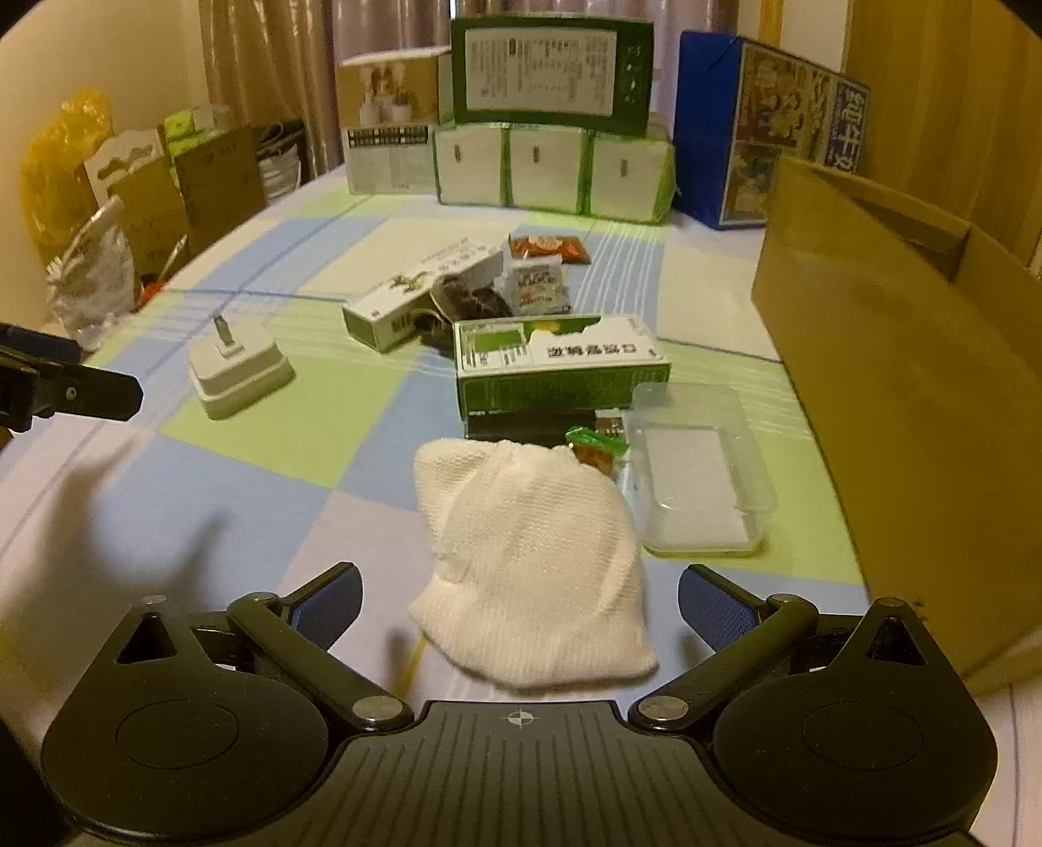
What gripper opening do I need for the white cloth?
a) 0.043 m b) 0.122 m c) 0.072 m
c)

